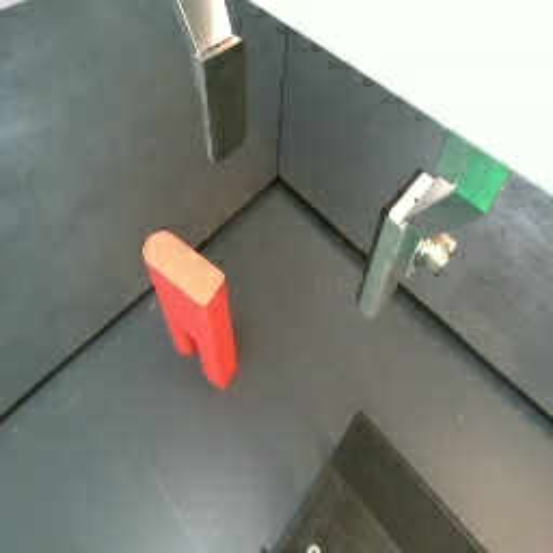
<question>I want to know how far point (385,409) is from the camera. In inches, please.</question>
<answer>Roughly 11.3 in from the viewpoint.</answer>
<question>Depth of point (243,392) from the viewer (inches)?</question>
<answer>Looks like 11.6 in.</answer>
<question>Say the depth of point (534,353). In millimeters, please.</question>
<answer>Its depth is about 278 mm.</answer>
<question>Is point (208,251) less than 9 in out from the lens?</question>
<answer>No.</answer>
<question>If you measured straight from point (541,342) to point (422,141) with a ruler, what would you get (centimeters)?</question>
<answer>roughly 16.6 cm</answer>
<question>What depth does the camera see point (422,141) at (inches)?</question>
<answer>That's 12.9 in.</answer>
